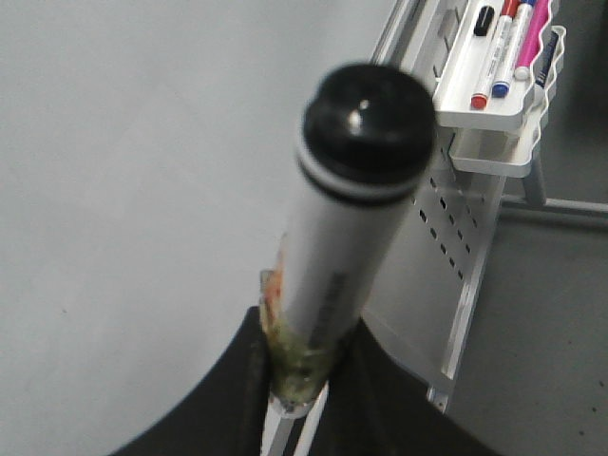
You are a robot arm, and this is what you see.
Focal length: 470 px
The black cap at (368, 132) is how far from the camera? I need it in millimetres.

Roughly 49 millimetres from the viewpoint.

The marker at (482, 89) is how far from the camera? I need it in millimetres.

Roughly 466 millimetres from the viewpoint.

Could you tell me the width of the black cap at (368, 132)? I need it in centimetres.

1.4 centimetres or so.

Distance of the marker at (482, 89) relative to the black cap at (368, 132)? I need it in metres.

0.463 metres or so.

